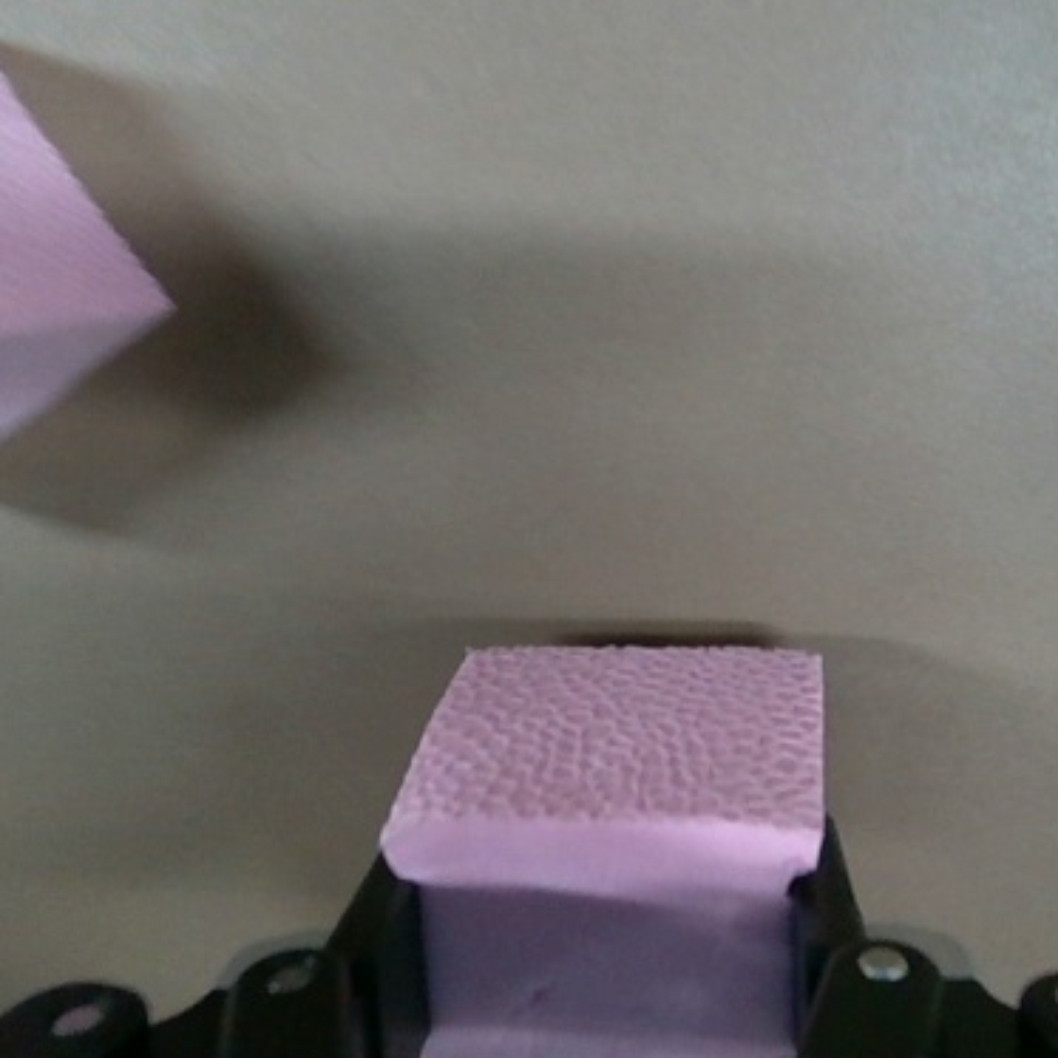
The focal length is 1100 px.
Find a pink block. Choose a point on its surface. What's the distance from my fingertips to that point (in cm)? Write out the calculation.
Where the fingertips would meet: pixel (615, 863), depth: about 16.4 cm
Pink block: pixel (608, 815), depth: about 13.8 cm
Ahead = object depth - fingertip depth = 13.8 - 16.4 = -2.6 cm
Right of the fingertips: about 0.1 cm
Down from the fingertips: about -1.6 cm
Total distance = sqrt(ahead^2 + right^2 + down^2) = sqrt((-2.6)^2 + 0.1^2 + (-1.6)^2) = 3.1 cm
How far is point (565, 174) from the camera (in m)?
0.188
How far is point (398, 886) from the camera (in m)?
0.136
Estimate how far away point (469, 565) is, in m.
0.205
